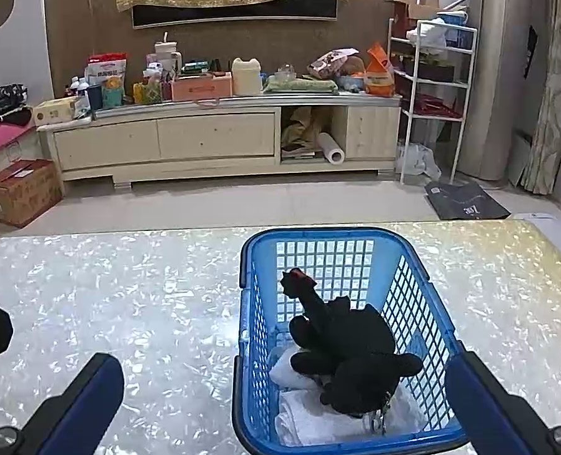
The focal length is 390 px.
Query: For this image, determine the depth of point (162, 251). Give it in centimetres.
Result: 62.2 cm
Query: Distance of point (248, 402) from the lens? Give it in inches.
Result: 9.6 in
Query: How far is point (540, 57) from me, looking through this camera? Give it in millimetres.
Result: 1605 mm
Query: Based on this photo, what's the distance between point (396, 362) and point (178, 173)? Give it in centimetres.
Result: 164.9 cm
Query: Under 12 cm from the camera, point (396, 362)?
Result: no
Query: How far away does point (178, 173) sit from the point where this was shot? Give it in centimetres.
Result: 179.1 cm
